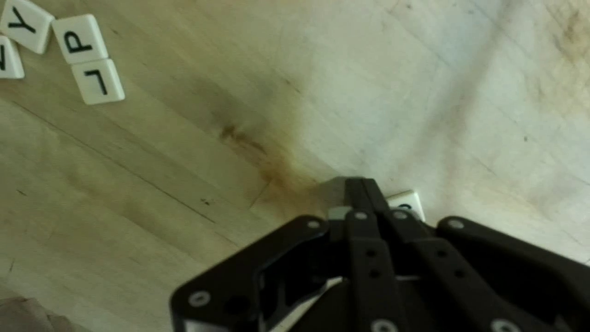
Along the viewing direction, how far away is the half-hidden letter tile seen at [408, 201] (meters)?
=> 0.175
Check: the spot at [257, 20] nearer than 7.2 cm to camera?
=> no
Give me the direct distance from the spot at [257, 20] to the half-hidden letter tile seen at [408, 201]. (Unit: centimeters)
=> 11.4
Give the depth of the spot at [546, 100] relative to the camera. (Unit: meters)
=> 0.154
